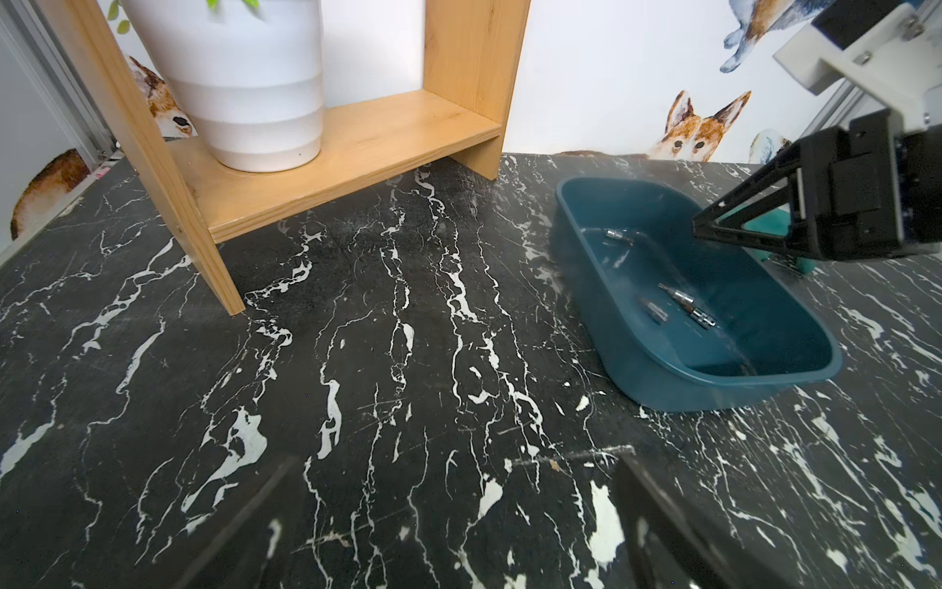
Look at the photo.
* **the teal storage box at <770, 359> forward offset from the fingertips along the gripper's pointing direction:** 15.7 centimeters
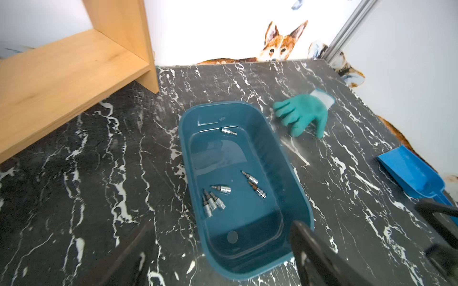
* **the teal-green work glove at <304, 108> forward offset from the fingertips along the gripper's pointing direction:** 33.8 centimeters
